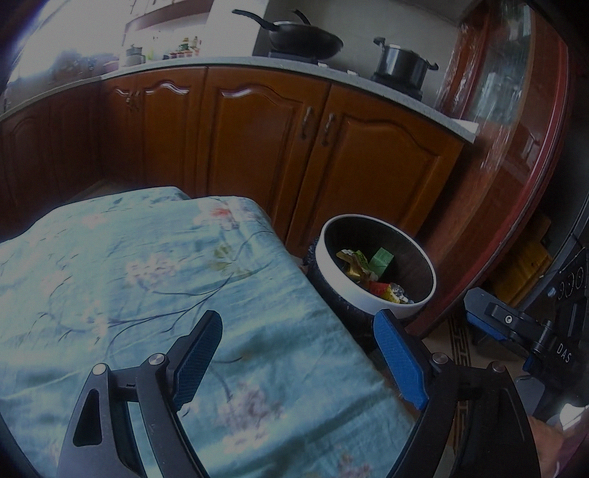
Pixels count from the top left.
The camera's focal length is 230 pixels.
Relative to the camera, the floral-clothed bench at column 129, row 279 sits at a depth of 211 mm.
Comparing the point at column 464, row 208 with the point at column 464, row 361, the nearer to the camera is the point at column 464, row 208.
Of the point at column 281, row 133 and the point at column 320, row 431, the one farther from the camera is the point at column 281, row 133.
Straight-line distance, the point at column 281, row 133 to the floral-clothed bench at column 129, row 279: 634 mm.
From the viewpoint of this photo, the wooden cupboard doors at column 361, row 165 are 661 mm away.
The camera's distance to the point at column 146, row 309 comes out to 194 mm.
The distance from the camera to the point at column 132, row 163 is 913 mm.
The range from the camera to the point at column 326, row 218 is 812 mm.
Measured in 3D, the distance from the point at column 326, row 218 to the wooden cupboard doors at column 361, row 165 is 234 mm.
